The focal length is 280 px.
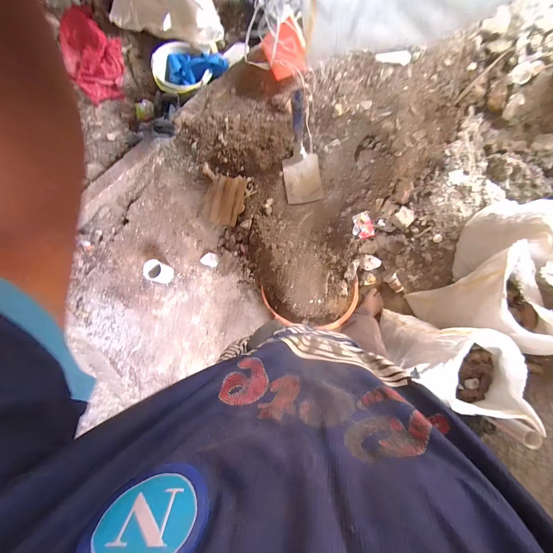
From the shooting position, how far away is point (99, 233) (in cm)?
134.9

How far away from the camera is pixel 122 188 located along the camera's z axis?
4.313ft

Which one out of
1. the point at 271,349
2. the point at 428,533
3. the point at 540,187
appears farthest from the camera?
the point at 540,187

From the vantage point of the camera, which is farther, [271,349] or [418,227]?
[418,227]

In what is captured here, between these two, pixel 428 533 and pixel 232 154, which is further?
pixel 232 154

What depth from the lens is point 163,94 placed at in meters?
1.219

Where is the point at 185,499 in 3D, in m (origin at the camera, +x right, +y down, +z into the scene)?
(-0.051, 0.124, 0.148)

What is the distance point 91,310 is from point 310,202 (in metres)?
1.174

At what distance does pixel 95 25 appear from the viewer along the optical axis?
1.227 metres

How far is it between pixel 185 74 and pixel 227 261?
0.845 metres

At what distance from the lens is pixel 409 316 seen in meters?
1.176

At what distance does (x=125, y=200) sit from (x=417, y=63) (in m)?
1.449

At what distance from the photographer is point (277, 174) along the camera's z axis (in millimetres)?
1340

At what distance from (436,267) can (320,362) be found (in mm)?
1159

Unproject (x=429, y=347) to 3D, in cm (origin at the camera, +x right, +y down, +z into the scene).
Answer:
(48.0, 22.5, 85.8)

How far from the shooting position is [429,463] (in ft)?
0.633

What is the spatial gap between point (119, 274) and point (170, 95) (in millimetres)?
843

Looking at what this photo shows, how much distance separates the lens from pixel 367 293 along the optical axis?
1316 mm

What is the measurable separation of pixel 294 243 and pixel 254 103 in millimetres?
666

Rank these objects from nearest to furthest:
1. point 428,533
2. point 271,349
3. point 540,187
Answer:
1. point 428,533
2. point 271,349
3. point 540,187

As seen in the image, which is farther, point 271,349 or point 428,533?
point 271,349

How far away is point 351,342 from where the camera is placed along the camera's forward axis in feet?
1.405

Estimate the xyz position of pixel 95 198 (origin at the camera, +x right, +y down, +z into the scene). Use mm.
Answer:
(-836, -357, 1284)
